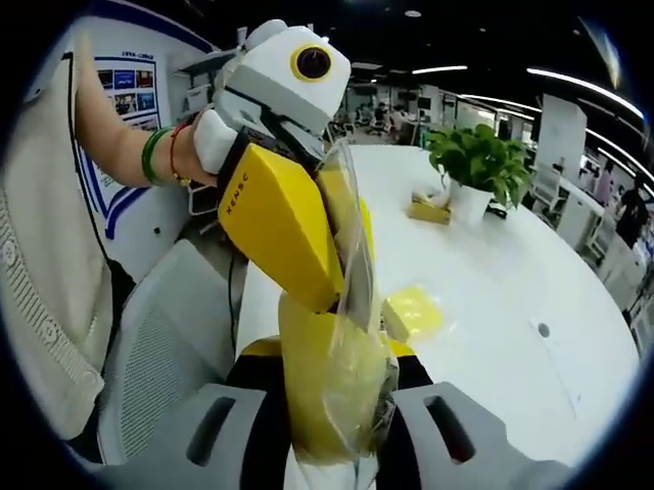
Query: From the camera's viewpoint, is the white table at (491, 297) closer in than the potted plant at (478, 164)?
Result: Yep.
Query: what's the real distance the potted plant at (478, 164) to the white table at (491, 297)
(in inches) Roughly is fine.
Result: 13in.
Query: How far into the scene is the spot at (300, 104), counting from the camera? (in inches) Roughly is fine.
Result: 5in.
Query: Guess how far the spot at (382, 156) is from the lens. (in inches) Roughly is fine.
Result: 51in.
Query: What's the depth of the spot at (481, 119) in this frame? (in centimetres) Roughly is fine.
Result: 377cm.
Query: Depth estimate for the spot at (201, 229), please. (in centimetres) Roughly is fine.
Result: 195cm.
